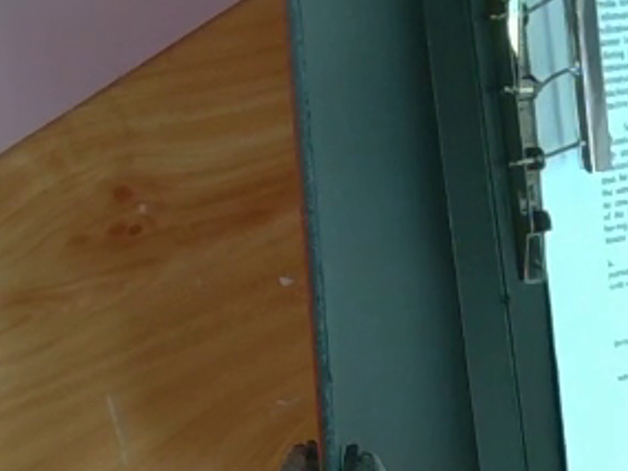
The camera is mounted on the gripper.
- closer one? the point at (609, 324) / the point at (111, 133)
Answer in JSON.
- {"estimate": "point at (111, 133)"}
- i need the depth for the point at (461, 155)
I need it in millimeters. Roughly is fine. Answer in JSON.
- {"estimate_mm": 325}
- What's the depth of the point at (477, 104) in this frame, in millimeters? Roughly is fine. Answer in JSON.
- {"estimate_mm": 326}
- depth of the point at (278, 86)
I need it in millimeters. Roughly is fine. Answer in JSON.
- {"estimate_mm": 306}
